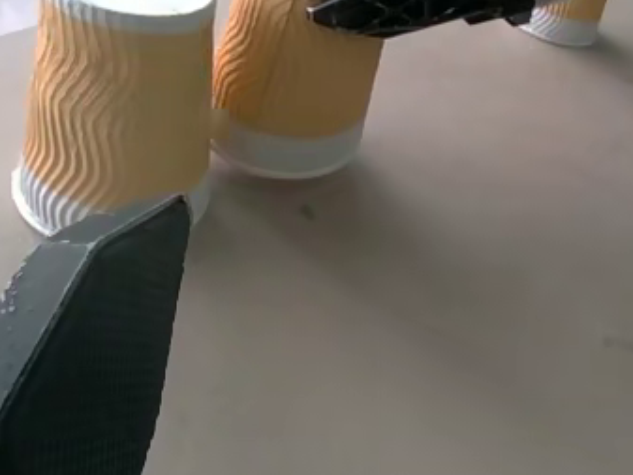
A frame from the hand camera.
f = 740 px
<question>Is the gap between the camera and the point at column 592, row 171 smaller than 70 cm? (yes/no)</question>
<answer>Yes</answer>
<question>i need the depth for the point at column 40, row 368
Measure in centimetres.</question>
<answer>About 6.6 cm</answer>
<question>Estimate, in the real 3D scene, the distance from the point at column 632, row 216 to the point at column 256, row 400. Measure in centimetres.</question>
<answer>About 20.9 cm</answer>
